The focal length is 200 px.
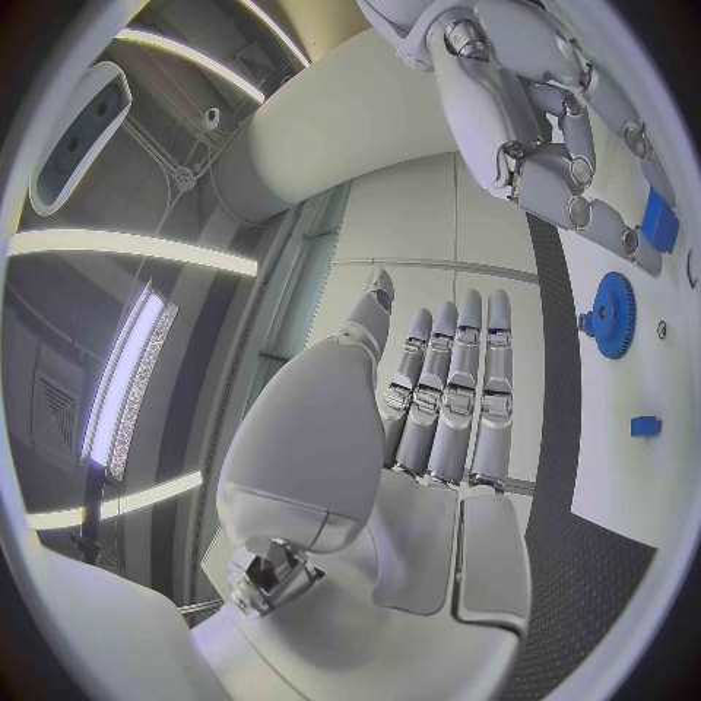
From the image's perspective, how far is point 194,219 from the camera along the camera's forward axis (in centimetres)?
164.0

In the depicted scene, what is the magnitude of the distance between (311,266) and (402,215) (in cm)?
104.1

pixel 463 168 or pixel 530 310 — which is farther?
pixel 463 168

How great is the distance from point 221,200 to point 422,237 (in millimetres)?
2044

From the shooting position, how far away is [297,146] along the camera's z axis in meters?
1.127

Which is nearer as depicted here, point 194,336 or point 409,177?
point 409,177

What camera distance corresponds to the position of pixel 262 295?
1824mm

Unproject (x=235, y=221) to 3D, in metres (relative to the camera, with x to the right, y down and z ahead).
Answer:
(-1.392, -1.259, 1.896)

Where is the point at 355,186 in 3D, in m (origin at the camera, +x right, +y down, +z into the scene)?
(0.016, -1.209, 1.536)

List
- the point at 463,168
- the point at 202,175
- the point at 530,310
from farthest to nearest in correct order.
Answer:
the point at 202,175 > the point at 463,168 > the point at 530,310

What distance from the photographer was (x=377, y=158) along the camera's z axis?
3.931 ft

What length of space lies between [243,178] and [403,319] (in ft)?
5.790

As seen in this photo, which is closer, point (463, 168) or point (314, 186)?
point (463, 168)

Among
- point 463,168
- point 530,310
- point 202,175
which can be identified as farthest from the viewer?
point 202,175

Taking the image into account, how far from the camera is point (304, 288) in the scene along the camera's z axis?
189.9 centimetres

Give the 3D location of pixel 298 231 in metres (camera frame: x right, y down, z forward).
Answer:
(-0.612, -1.094, 1.991)

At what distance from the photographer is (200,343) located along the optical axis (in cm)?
171.0

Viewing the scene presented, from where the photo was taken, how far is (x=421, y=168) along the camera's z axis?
1283 millimetres

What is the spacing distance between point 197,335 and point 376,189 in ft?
6.753

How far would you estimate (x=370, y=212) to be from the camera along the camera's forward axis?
54.33 inches

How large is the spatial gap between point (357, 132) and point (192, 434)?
103.56 inches

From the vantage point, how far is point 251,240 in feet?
6.489

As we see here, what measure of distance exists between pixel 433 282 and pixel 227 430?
78.26 inches
